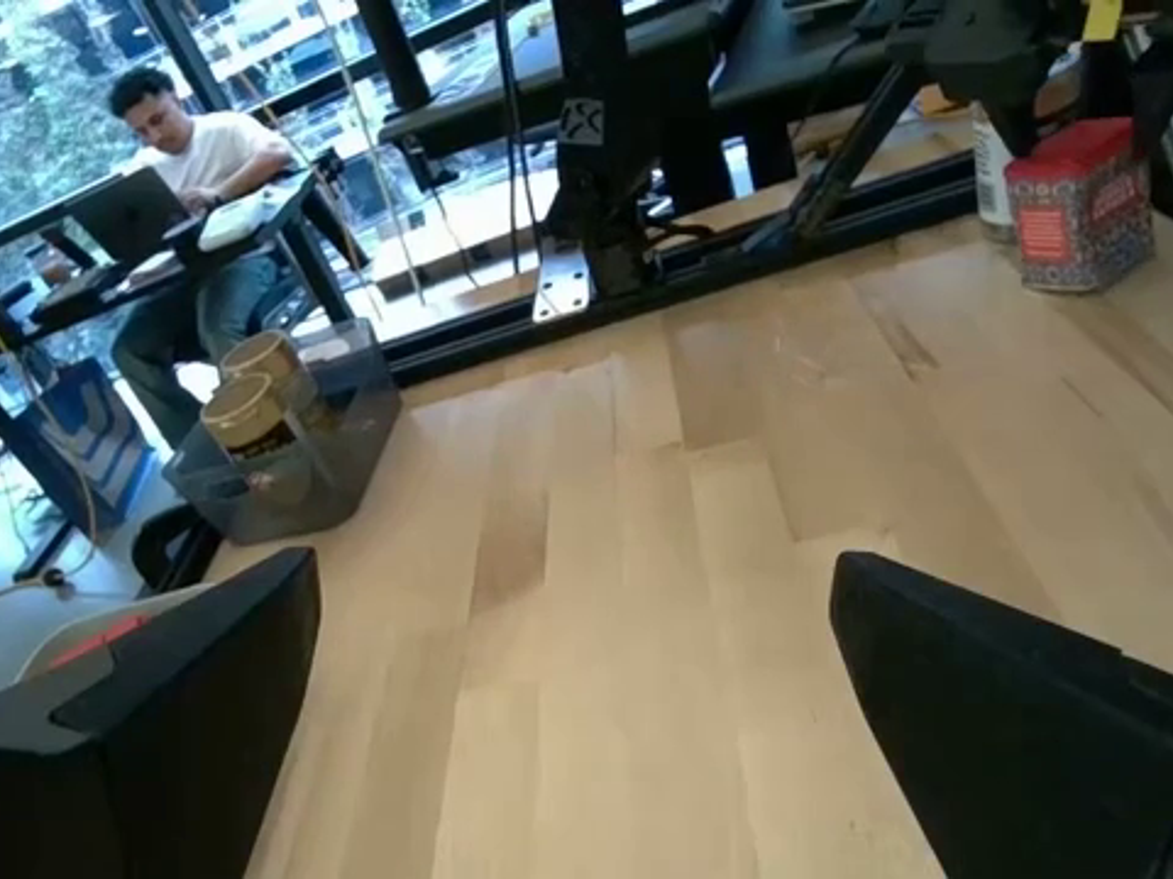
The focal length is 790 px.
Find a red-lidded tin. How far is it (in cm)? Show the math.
Pixel: (1078, 184)
Endpoints: (1068, 125), (1096, 289)
Span in pixels = √((1096 − 1068)² + (289 − 125)²) = 166 px
Real span ≈ 10.1 cm
Depth = focal length × real span ÷ span in pixels = 790 × 10.1 ÷ 166 = 48.1 cm
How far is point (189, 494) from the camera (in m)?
0.61
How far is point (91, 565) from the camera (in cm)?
263.1
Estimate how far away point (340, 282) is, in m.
2.48
